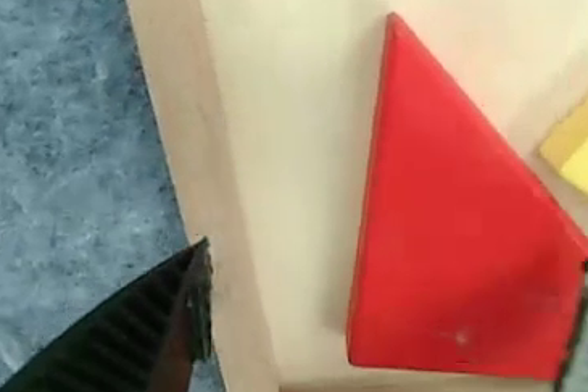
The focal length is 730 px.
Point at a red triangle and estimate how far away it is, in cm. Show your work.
Position in the image: (443, 229)
Opposite edges: (365, 189), (568, 216)
Size in the image = √((568 - 365)² + (216 - 189)²) = 205 px
Actual size ≈ 3.5 cm
Distance = focal length · actual size / size in the image = 730 · 3.5 / 205 = 12.5 cm
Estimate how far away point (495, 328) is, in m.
0.136
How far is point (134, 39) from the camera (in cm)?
12.2
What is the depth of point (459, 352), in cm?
13.9
